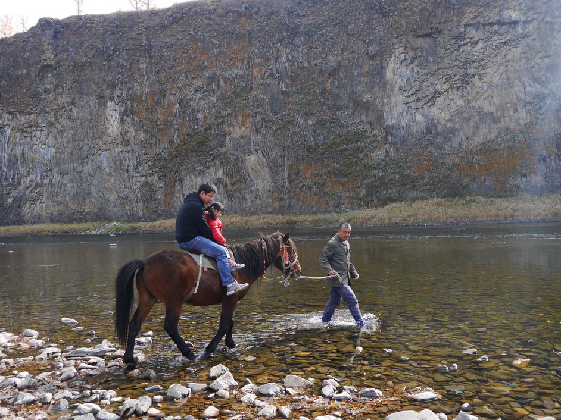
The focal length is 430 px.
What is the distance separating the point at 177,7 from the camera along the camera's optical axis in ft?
228

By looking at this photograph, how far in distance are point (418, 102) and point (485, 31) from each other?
479 inches

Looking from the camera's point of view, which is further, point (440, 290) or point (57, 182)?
point (57, 182)

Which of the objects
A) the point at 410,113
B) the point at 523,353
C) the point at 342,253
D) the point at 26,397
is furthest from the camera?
the point at 410,113

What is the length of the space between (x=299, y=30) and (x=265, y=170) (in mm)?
22119

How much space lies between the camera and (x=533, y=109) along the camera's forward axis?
50.4 metres

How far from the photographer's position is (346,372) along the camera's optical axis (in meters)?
6.18

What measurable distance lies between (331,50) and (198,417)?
62536 millimetres

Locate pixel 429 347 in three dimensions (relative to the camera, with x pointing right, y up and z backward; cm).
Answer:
(248, -229, -720)

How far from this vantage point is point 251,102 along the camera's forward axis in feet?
200

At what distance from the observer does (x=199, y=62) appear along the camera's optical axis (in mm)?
63984

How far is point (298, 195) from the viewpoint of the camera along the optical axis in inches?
2234

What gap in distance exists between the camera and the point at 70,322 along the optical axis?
9.67 m

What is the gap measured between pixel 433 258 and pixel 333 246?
1256 centimetres

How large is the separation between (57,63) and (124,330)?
72744 millimetres

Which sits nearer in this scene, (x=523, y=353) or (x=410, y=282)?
(x=523, y=353)

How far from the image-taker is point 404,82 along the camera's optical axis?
5704 centimetres

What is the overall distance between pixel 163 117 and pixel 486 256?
174ft

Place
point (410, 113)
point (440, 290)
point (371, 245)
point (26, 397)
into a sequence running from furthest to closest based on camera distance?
1. point (410, 113)
2. point (371, 245)
3. point (440, 290)
4. point (26, 397)

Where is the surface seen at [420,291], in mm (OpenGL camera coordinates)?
(4064, -2355, -12505)

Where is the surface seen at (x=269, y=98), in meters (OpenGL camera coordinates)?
(-1.57, 15.85, -61.14)

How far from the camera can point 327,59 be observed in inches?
2402

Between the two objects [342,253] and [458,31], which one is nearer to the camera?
[342,253]
